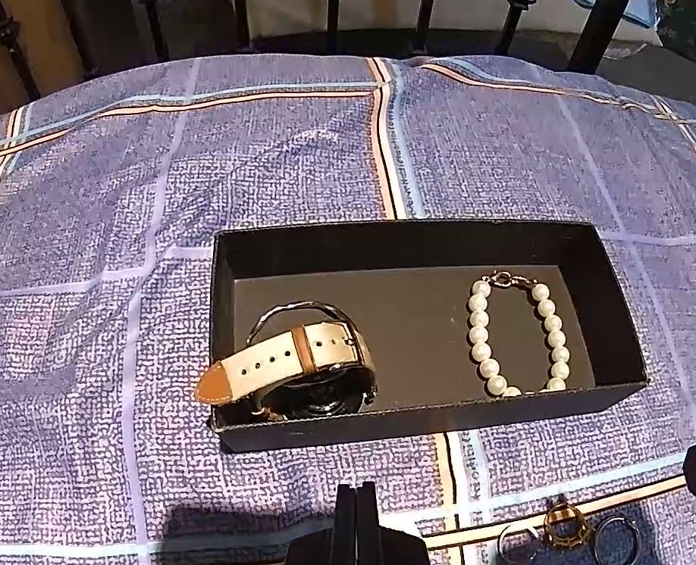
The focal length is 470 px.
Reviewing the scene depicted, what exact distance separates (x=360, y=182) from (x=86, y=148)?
20.5cm

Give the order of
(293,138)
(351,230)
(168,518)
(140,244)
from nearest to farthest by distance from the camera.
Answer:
(168,518) < (351,230) < (140,244) < (293,138)

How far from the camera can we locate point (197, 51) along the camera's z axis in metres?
1.239

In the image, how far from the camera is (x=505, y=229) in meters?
0.232

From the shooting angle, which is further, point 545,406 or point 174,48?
point 174,48

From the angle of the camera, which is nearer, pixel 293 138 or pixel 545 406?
pixel 545 406

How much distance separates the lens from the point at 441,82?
339 mm

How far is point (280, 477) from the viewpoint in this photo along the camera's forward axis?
0.191 meters

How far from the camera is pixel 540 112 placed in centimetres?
34.2

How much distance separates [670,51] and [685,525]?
239.2 cm

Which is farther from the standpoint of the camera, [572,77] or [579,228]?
[572,77]

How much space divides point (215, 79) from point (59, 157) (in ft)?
0.448

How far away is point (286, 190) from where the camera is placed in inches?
11.02

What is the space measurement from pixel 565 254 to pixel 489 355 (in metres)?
0.084

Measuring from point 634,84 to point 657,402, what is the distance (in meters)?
1.632

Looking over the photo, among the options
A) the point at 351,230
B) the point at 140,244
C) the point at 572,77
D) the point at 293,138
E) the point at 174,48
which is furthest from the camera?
the point at 174,48

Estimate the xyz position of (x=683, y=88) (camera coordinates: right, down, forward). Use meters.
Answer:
(1.357, -0.897, 1.451)

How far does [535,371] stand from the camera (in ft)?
0.746

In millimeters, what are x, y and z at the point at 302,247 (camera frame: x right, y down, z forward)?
(-23, -18, 230)

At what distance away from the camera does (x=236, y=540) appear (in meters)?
0.173

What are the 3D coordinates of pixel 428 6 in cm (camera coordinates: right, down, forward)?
(9.6, -35.6, 50.9)

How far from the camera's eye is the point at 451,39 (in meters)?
0.975

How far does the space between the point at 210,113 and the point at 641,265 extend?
32.0cm
